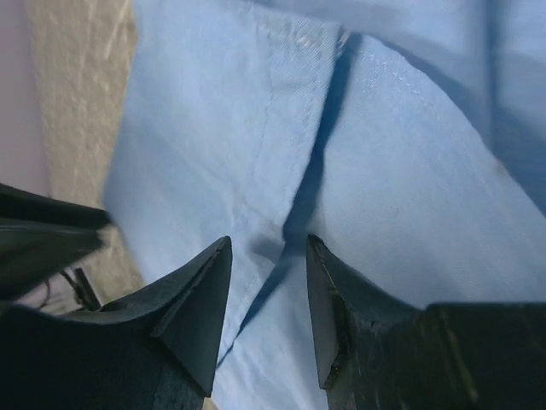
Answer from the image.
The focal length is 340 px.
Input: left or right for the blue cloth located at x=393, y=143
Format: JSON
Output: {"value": "right"}
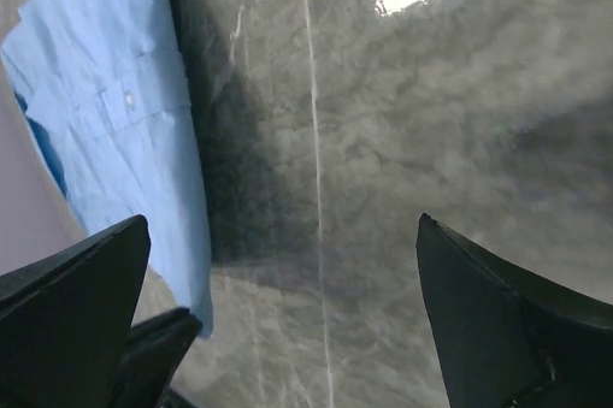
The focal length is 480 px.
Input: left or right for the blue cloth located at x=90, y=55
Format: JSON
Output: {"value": "left"}
